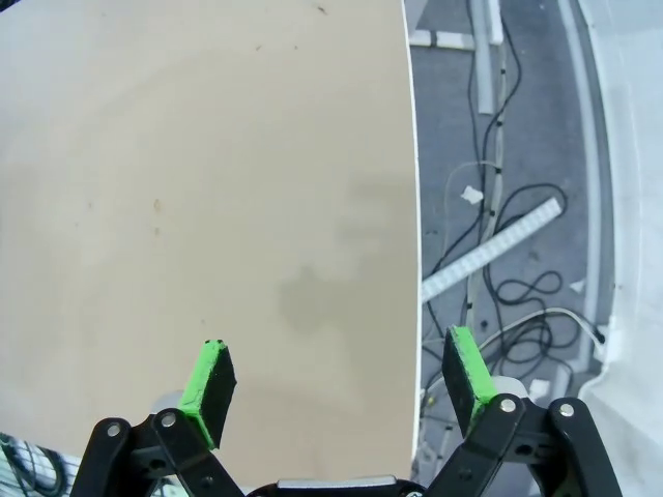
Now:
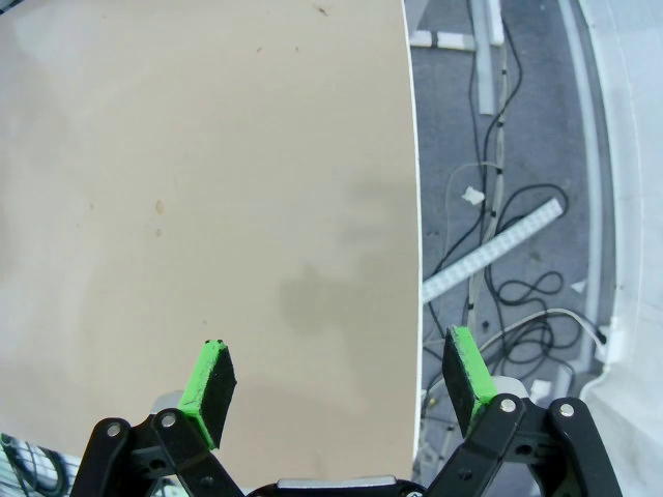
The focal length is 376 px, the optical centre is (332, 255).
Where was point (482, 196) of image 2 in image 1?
[481, 195]
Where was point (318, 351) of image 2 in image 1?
[317, 351]
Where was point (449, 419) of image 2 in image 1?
[447, 419]
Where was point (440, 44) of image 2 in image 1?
[439, 43]
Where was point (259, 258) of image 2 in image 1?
[258, 258]
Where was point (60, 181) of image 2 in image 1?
[59, 181]
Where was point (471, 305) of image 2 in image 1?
[470, 305]
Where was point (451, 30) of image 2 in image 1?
[450, 29]
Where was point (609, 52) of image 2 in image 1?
[609, 52]
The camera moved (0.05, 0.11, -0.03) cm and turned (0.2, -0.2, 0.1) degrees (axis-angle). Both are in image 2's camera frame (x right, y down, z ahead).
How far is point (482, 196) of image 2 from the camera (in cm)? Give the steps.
Same point in image 1: (481, 195)
Lens distortion: too large to triangulate
Depth: about 113.7 cm
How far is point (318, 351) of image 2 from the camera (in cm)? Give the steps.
Same point in image 1: (317, 351)
Lens distortion: small
Corrected for the turn = (317, 351) rotated by (-0.2, 0.2, -0.1) degrees = (318, 352)
Parallax in y = 352 - 351 = 1 px, too small to triangulate
Depth: about 31.7 cm
